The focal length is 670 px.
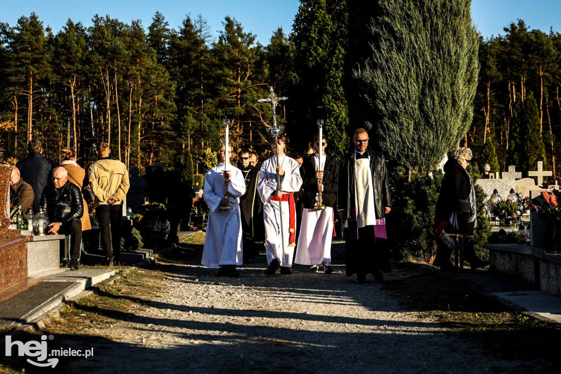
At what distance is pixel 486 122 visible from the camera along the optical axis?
65188 mm

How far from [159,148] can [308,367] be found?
57.8 m

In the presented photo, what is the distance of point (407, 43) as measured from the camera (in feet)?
39.6

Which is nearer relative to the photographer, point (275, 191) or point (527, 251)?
point (527, 251)

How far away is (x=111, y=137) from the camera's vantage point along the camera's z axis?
58.3 meters

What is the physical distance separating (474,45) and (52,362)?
32.4 feet

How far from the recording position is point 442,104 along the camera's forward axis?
11977 mm

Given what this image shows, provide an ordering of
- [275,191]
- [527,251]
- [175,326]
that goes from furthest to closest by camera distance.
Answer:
[275,191] > [527,251] > [175,326]

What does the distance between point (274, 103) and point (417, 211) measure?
306 cm

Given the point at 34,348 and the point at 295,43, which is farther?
the point at 295,43

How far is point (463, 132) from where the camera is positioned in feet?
39.9

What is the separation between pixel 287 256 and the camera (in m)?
10.9

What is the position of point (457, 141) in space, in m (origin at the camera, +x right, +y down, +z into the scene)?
(3.28, -0.84, 12.38)

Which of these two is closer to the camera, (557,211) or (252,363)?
(252,363)

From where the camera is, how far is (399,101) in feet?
39.4

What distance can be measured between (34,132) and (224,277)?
159ft

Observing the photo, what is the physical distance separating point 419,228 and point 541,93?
192 feet

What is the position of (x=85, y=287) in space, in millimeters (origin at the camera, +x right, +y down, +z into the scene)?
(-2301, 1188, 7902)

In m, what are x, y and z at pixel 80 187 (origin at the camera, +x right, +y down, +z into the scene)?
(-3.25, 0.01, 10.87)

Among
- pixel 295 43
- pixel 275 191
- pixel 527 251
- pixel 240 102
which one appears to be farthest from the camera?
pixel 240 102

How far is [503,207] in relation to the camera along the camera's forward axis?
15.7 m

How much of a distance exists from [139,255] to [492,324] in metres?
7.83

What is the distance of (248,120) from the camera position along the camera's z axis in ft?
205
